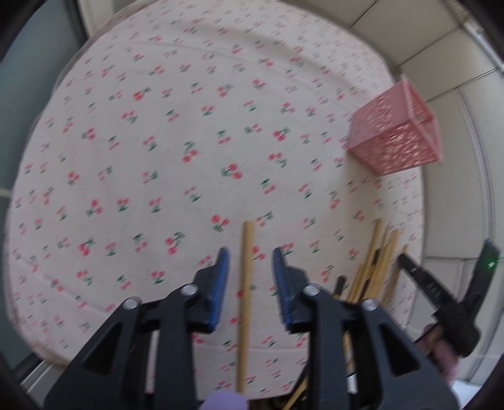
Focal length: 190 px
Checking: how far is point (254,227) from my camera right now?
Around 0.167 m
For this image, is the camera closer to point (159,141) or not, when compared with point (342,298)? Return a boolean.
True
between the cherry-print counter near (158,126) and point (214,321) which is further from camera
The cherry-print counter near (158,126)
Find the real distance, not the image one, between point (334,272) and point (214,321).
Around 0.159 m
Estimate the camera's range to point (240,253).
Around 0.160 m
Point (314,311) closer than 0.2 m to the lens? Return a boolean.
True
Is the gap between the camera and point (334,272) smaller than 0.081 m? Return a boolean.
False
